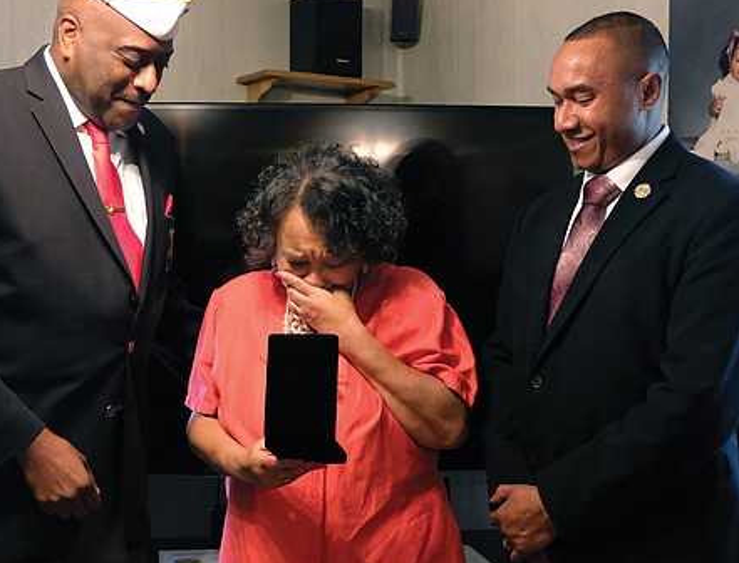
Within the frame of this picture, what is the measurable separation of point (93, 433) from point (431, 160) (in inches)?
48.3

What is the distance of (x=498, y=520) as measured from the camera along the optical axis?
180 centimetres

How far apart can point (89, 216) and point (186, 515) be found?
198cm

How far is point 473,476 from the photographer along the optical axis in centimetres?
362

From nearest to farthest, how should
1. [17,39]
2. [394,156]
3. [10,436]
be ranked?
[10,436]
[394,156]
[17,39]

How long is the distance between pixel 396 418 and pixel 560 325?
0.31 meters

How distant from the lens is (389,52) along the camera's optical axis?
413 cm

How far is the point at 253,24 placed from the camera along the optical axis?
3.81 metres

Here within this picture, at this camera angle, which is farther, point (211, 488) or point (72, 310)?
point (211, 488)

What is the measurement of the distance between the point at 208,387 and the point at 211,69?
7.12ft

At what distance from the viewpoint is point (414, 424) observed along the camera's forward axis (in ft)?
5.66

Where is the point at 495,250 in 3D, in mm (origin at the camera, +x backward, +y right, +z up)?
(-2692, 312, 77)

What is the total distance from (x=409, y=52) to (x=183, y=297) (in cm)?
217

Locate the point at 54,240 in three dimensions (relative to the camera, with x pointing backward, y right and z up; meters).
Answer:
(-1.69, -0.50, 0.07)

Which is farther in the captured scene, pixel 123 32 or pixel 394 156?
pixel 394 156

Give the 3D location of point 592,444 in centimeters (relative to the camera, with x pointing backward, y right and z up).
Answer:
(-170, 35, -26)

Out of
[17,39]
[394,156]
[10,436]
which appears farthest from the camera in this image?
[17,39]

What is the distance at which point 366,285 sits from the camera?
1861 millimetres

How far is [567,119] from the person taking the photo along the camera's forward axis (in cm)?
184

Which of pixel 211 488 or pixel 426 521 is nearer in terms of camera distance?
pixel 426 521

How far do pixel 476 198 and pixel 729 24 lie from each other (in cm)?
81

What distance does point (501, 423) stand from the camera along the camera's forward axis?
193 centimetres

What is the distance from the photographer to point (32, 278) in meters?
1.67
